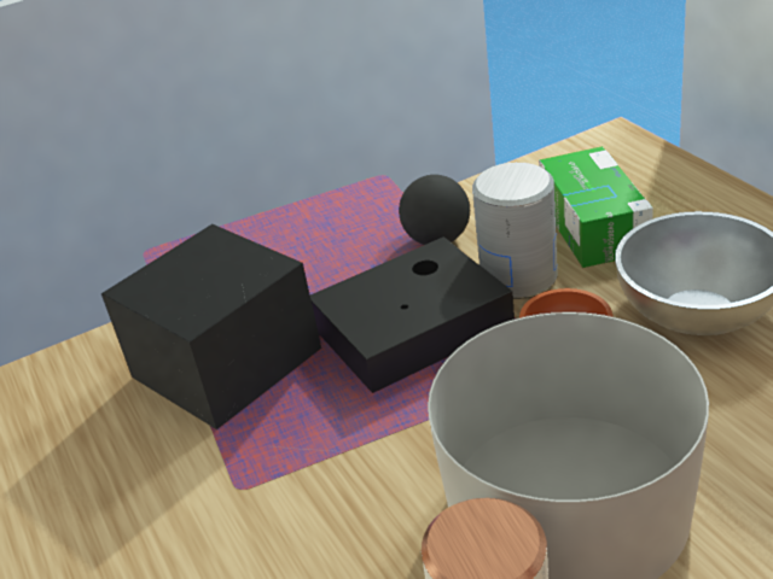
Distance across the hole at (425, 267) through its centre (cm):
2.5
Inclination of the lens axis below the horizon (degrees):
36
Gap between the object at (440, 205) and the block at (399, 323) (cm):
1.7
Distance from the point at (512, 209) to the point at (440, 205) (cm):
11.9
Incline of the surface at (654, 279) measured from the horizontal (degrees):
40
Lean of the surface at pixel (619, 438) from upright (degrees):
90
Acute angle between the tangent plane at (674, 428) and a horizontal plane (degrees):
86
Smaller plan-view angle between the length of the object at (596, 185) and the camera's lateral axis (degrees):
79
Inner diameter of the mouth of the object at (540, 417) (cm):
18.4
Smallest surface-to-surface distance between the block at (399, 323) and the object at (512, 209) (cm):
0.8
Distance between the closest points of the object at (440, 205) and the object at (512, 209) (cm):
3.8
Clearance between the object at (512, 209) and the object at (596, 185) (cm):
2.5
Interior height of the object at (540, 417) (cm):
10.2
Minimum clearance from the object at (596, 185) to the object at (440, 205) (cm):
8.4
